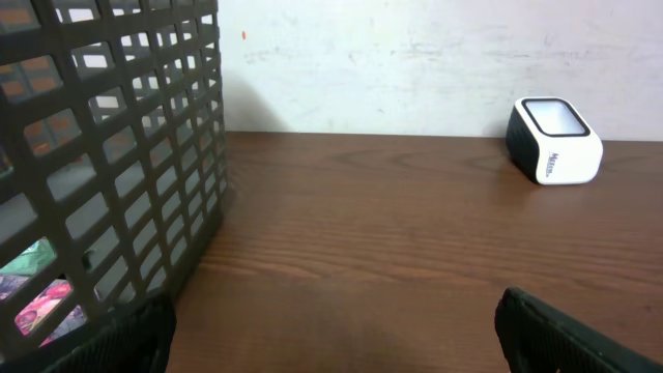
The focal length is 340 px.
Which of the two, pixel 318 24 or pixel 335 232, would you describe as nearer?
pixel 335 232

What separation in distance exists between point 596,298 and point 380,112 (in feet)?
1.344

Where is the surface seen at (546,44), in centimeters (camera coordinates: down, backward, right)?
(-22.5, -52.2, 33.1)

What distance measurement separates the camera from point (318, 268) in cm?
33.7

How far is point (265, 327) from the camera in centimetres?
28.0

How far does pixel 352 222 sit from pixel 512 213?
19.5 cm

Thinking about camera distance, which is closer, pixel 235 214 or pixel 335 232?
pixel 335 232

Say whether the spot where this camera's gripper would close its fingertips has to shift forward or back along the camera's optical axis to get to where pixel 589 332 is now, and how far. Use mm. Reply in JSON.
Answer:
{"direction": "back", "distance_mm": 27}

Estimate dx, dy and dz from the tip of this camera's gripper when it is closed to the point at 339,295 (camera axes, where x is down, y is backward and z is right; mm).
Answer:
(65, -213, 5)

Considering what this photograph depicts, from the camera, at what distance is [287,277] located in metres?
0.328

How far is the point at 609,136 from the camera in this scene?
59.2 centimetres

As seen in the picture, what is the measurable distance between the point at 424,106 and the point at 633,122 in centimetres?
36.3

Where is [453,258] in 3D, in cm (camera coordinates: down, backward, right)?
(7.3, -34.6, 12.2)

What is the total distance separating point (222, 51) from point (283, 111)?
14.1cm

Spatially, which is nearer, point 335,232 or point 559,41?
point 335,232

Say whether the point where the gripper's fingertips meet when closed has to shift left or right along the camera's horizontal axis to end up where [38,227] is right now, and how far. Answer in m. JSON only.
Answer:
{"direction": "left", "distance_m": 0.128}

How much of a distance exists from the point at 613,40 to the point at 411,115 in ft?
1.053

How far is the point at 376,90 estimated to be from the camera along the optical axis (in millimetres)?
579

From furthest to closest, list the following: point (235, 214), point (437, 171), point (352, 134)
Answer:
point (352, 134) → point (437, 171) → point (235, 214)

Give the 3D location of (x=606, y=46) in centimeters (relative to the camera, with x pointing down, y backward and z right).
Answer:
(-22.0, -51.8, 42.2)

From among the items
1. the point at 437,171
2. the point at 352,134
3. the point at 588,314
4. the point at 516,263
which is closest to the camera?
the point at 588,314

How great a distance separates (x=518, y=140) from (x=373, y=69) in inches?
9.92

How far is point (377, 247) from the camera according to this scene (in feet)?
1.190

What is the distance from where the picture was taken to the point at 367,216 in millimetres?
410

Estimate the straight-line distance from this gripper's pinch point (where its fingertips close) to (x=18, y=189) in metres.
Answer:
0.137

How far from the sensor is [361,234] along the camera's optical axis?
380mm

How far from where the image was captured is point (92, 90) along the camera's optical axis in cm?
16.8
